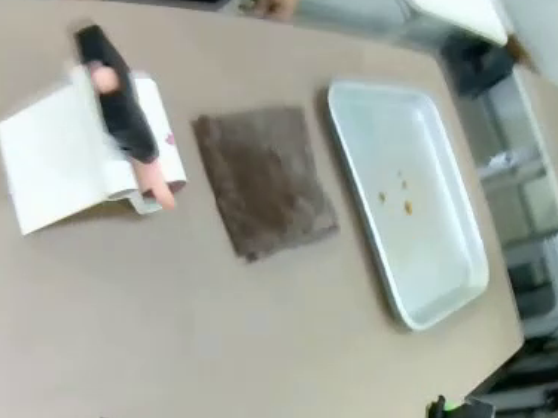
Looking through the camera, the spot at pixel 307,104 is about 72.4 centimeters away.
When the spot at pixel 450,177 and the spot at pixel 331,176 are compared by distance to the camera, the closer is the spot at pixel 331,176.
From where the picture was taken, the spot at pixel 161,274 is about 49.3 centimeters away.
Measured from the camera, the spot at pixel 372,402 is 63.2 centimeters away.
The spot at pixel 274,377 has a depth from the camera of 54.3 centimeters.
